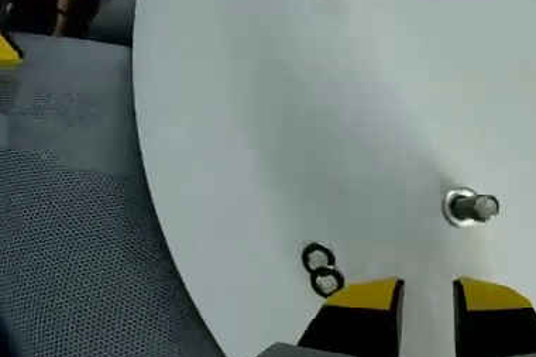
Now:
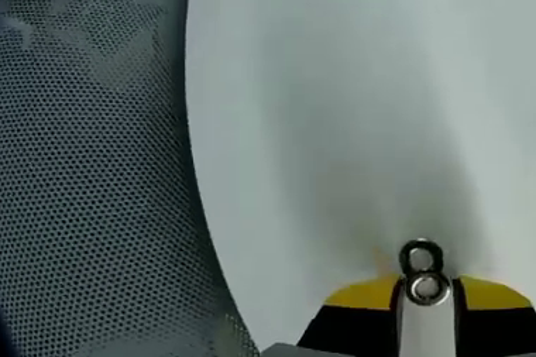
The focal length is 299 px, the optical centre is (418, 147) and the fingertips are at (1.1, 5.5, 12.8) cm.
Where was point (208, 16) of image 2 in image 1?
[148, 96]
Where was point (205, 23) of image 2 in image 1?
[147, 103]
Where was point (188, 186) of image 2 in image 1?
[157, 239]
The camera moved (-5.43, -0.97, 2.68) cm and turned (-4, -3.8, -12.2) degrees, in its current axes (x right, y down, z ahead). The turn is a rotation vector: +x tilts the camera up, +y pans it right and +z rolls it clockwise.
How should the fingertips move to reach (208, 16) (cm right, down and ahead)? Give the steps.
In image 1: (148, 96)
Lens distortion: too large to triangulate
Estimated depth ≈ 14.5 cm
Right of the camera ≈ -13.7 cm
Down from the camera ≈ -8.6 cm
Offset = (right, down, depth) - fingertips = (-13.7, -8.6, 14.5) - (1.1, 5.5, 12.8) = (-14.8, -14.1, 1.7) cm
Would the fingertips close on that exact spot? no
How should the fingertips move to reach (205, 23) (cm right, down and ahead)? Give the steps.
In image 1: (147, 103)
Lens distortion: too large to triangulate
Estimated depth ≈ 14.4 cm
Right of the camera ≈ -13.8 cm
Down from the camera ≈ -8.0 cm
Offset = (right, down, depth) - fingertips = (-13.8, -8.0, 14.4) - (1.1, 5.5, 12.8) = (-14.9, -13.5, 1.6) cm
Would the fingertips close on that exact spot? no
